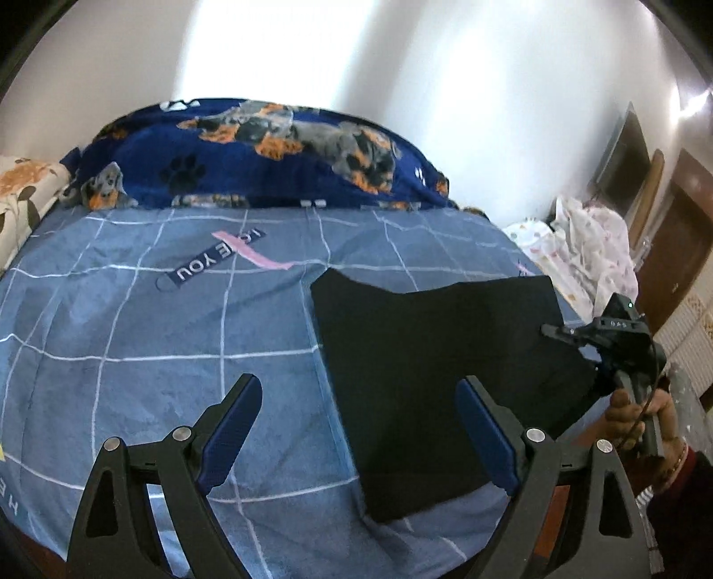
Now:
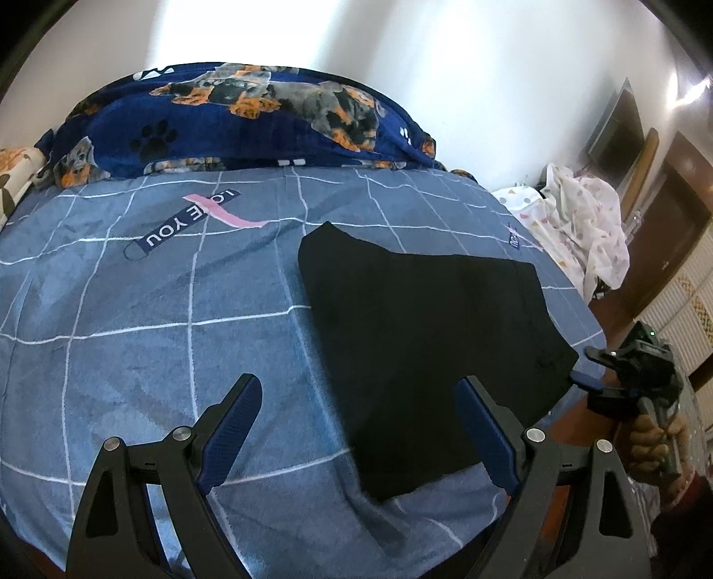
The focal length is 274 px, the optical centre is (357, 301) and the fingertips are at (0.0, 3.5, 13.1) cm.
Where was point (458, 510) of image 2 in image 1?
[464, 529]
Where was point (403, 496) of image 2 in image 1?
[411, 516]
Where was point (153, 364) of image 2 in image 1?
[187, 390]
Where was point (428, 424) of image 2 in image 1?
[437, 452]
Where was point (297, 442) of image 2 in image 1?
[319, 466]
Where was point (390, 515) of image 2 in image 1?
[399, 531]
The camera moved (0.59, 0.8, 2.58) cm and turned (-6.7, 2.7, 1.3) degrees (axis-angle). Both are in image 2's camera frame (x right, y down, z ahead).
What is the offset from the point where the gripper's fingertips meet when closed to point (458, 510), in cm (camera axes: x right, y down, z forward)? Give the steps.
Match in image 1: (464, 529)
Lens distortion: too large to triangulate
Depth by eye ≈ 15.1 cm
Right of the camera ≈ 7.6 cm
Down from the camera ≈ 15.7 cm
From the fingertips = (right, down, depth) − fingertips = (7.6, 15.7, 15.1) − (0.0, 3.5, 13.1) = (7.6, 12.2, 2.0) cm
Between the fingers? no
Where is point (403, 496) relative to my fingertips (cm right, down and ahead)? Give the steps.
Match in image 1: (411, 516)
Lens distortion: too large to triangulate
Depth by eye ≈ 15.2 cm
Right of the camera ≈ 3.1 cm
Down from the camera ≈ 13.5 cm
From the fingertips = (right, down, depth) − fingertips = (3.1, 13.5, 15.2) − (0.0, 3.5, 13.1) = (3.1, 10.0, 2.1) cm
Between the fingers? no
